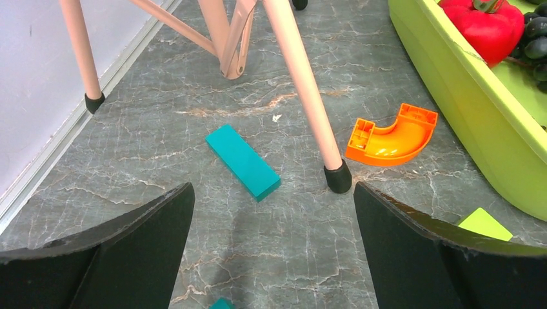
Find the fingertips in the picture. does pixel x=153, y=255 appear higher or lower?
Lower
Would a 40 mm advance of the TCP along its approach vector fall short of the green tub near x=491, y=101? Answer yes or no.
Yes
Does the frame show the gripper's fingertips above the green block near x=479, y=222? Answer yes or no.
Yes
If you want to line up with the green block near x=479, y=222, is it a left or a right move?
right
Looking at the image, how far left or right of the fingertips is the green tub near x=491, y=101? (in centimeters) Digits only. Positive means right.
+14.3
